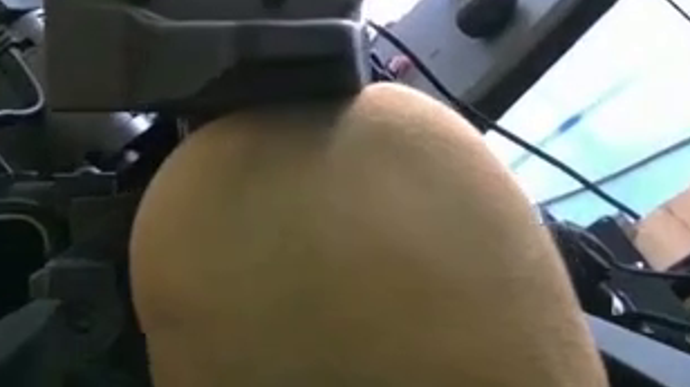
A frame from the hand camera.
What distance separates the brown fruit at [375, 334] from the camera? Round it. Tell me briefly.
I'd say 7 cm.
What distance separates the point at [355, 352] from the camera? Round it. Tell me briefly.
I'd say 7 cm.
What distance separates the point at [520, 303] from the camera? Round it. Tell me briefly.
I'd say 8 cm.
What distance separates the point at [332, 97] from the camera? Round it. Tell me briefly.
I'd say 8 cm.
